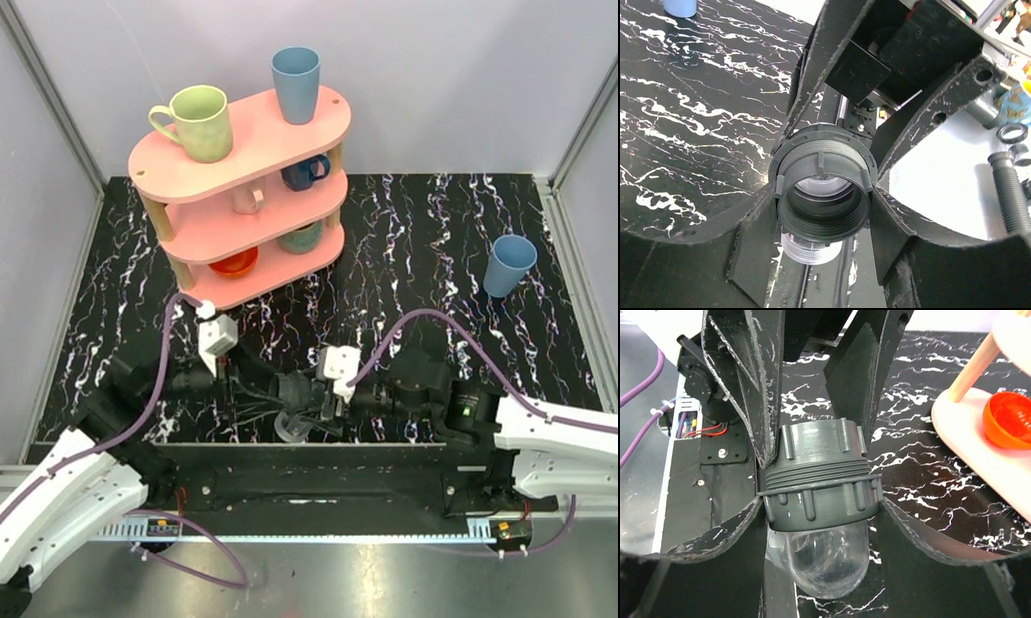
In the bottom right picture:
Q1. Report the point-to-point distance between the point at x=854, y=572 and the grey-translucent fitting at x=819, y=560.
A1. 1.9 centimetres

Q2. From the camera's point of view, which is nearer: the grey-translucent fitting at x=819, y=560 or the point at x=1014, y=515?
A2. the grey-translucent fitting at x=819, y=560

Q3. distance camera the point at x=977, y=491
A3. 42.4 centimetres

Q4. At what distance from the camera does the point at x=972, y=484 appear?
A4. 42.9 centimetres

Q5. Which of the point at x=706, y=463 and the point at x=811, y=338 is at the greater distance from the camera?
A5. the point at x=706, y=463

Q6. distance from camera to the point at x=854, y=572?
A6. 12.3 centimetres

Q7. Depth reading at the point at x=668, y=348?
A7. 30.4 centimetres

